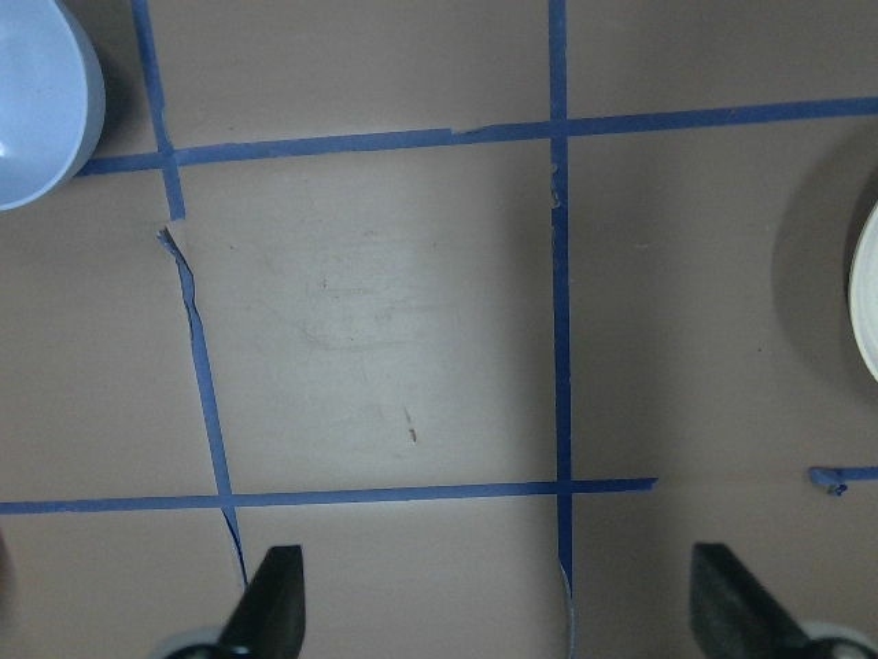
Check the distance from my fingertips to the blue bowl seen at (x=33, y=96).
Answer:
40.1 centimeters
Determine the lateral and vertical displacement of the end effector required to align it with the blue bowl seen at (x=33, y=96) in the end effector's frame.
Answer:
left 26.4 centimeters, then up 17.4 centimeters
